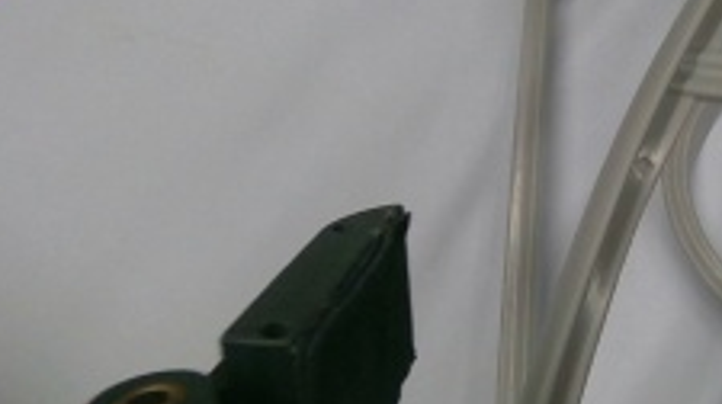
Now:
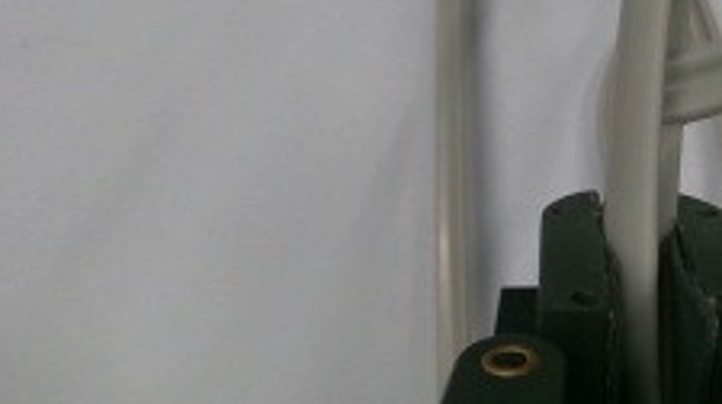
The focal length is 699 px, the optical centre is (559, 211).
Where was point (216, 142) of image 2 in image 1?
[302, 145]
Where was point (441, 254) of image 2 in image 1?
[505, 269]
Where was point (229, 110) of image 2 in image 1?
[316, 117]
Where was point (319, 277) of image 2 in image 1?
hidden
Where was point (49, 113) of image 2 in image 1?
[147, 103]
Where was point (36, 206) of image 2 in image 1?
[127, 186]
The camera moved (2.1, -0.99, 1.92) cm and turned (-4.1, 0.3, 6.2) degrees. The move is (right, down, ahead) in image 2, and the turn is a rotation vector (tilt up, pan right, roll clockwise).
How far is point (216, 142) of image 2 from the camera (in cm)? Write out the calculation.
Match in image 1: (302, 145)
Lens distortion: small
Without the rotation = (302, 145) rotated by (4.1, -0.3, -6.2) degrees = (287, 123)
Parallax in x = 287 − 216 = 71 px
Pixels from centre = 287 − 559 = -272 px
Depth = (focal length × move right − pixels from centre × move ahead) / parallax = (699 × 2.1 − (-272) × 1.92) / 71 = (1467.9 − (-522.24)) / 71 = 1990.14 / 71 = 28.0 cm
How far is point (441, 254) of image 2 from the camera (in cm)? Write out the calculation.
Match in image 1: (505, 269)
Lens distortion: small
Without the rotation = (505, 269) rotated by (4.1, -0.3, -6.2) degrees = (505, 225)
Parallax in x = 505 − 441 = 64 px
Pixels from centre = 505 − 559 = -54 px
Depth = (focal length × move right − pixels from centre × move ahead) / parallax = (699 × 2.1 − (-54) × 1.92) / 64 = (1467.9 − (-103.68)) / 64 = 1571.58 / 64 = 24.6 cm
